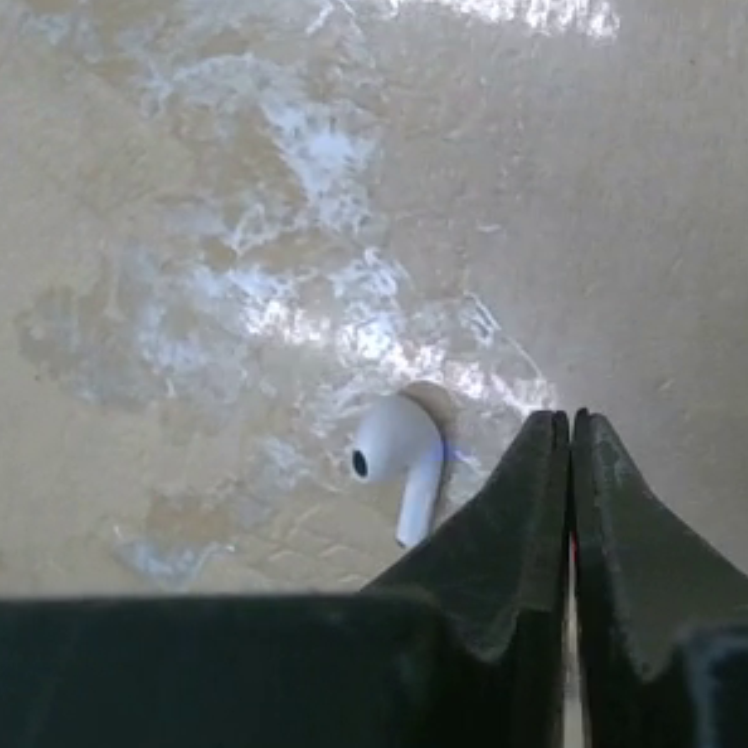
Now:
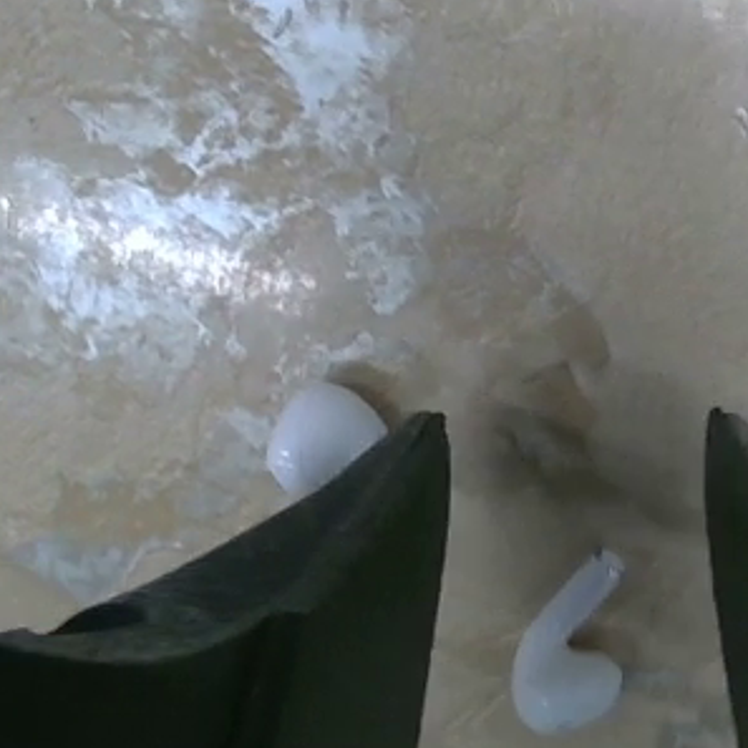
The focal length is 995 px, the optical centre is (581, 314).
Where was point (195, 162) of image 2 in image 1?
[236, 244]
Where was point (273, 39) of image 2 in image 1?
[286, 148]
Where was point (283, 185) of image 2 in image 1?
[296, 258]
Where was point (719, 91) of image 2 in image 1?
[616, 165]
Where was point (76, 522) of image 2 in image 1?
[162, 527]
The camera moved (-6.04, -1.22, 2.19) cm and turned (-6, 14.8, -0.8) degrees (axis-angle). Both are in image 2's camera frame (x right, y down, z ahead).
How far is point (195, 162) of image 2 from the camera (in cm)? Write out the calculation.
Same point in image 1: (236, 244)
Lens distortion: small
With the camera's turn undone = (236, 244) rotated by (6, -14.8, 0.8) degrees = (-94, 113)
Shift in x = -94 − 195 = -289 px
Pixels from centre = -94 − 581 = -675 px
Depth = (focal length × move right − pixels from centre × move ahead) ÷ shift = (995 × (-6.04) − (-675) × 2.19) ÷ (-289) = (-6009.8 − (-1478.25)) ÷ (-289) = -4531.55 ÷ (-289) = 15.7 cm
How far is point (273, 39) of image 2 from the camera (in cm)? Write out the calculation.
Same point in image 1: (286, 148)
Lens distortion: small
With the camera's turn undone = (286, 148) rotated by (6, -14.8, 0.8) degrees = (-33, 3)
Shift in x = -33 − 273 = -306 px
Pixels from centre = -33 − 581 = -614 px
Depth = (focal length × move right − pixels from centre × move ahead) ÷ shift = (995 × (-6.04) − (-614) × 2.19) ÷ (-306) = (-6009.8 − (-1344.66)) ÷ (-306) = -4665.14 ÷ (-306) = 15.2 cm
